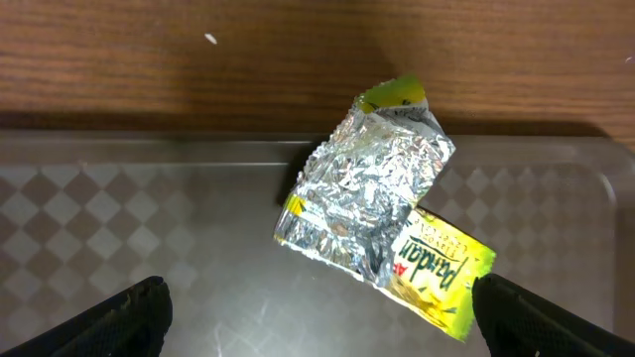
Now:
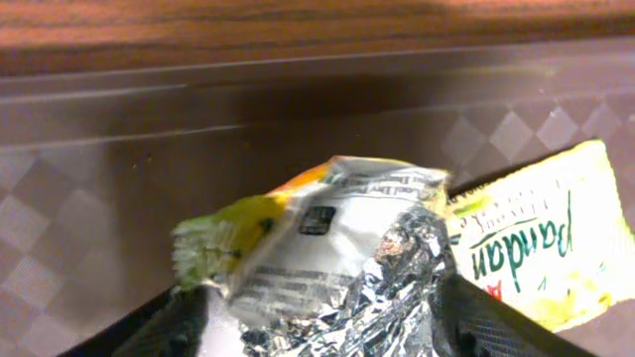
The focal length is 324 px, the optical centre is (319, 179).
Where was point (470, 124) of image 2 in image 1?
hidden
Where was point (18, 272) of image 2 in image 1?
[170, 236]
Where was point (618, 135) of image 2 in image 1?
[514, 187]
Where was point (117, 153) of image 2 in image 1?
[234, 174]
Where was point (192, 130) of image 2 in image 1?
[275, 165]
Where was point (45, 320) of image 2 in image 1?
[178, 267]
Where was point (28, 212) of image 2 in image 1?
[181, 203]
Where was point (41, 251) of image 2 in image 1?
[184, 225]
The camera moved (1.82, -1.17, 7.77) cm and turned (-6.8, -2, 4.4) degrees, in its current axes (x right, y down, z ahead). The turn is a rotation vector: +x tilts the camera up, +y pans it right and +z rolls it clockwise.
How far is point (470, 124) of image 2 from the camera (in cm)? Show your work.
Match in image 1: hidden, so can't triangulate
Depth ≈ 10.8 cm
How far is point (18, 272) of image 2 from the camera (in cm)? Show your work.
Match in image 1: (170, 236)
Lens distortion: small
Without the rotation = (170, 236) rotated by (6.8, 2, -4.4) degrees = (189, 207)
Disparity in x = 189 - 18 = 171 px
Pixels from centre = 189 - 319 = -130 px
Depth = (focal length · move right - pixels from centre · move ahead) / disparity = (324 · 1.82 - (-130) · 7.77) / 171 = (589.68 - (-1010.1)) / 171 = 1599.78 / 171 = 9.4 cm
